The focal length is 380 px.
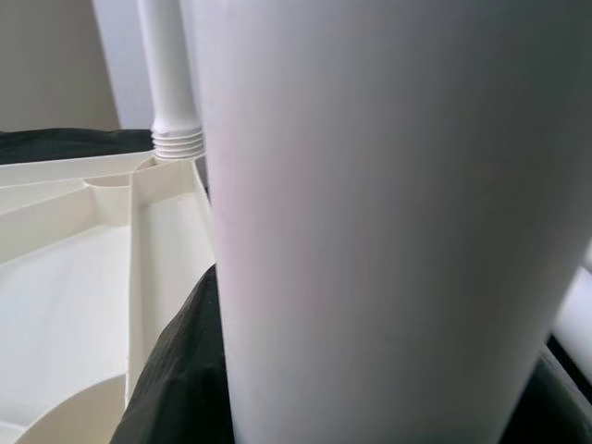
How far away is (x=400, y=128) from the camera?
0.041 m

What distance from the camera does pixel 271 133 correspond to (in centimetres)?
4.5

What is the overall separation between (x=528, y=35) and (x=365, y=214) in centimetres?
2.5

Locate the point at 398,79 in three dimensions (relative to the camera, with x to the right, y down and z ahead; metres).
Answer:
(0.011, -0.015, 0.040)

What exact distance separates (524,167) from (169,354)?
5.8 centimetres

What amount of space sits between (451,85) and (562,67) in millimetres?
12

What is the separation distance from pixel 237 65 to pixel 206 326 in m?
0.043

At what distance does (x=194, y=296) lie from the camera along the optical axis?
75 mm

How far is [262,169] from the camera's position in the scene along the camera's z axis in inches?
1.86

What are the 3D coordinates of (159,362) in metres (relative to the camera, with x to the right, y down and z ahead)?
(-0.023, 0.024, 0.062)

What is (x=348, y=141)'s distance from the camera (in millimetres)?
42

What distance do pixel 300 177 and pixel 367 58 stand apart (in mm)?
15

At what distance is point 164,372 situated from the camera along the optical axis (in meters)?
0.059

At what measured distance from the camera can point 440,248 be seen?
4.7 centimetres

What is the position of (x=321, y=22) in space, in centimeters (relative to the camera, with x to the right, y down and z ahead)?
(0.2, -2.1, 3.9)

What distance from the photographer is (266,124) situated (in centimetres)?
4.5

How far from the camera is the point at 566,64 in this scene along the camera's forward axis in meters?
0.039
